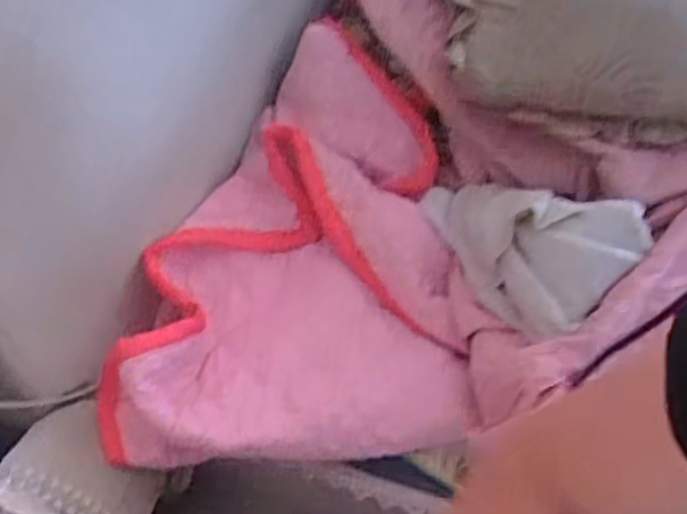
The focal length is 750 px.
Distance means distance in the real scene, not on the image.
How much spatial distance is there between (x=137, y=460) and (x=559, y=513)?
0.478 meters

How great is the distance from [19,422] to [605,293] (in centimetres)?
62.5

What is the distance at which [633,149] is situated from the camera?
2.533 feet

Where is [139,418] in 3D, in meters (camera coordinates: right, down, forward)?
(-0.187, 0.148, 0.694)

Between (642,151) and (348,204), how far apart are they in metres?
0.313

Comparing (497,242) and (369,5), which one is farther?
(369,5)

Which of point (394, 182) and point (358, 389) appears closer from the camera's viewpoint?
point (358, 389)

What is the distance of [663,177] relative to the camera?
0.759m

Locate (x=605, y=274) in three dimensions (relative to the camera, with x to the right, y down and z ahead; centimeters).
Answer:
(24.8, 1.6, 70.4)

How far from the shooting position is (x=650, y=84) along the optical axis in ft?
2.460

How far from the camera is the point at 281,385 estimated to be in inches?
29.65

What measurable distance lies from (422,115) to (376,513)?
1.469 ft

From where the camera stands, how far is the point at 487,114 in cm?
76.2

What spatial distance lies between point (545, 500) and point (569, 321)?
373 mm

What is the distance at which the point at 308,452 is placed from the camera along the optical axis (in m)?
0.726

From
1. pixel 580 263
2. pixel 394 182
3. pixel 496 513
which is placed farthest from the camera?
pixel 394 182

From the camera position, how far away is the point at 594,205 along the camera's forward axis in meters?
0.729

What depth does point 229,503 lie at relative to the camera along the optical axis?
0.939 m

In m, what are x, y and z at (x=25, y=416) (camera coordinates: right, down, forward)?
(-0.342, 0.172, 0.817)

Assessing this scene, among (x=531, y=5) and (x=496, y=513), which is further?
(x=531, y=5)

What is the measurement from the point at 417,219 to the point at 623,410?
472 millimetres

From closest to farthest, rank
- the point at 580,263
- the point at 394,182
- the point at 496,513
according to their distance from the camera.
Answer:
the point at 496,513 < the point at 580,263 < the point at 394,182

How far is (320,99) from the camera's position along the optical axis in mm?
841
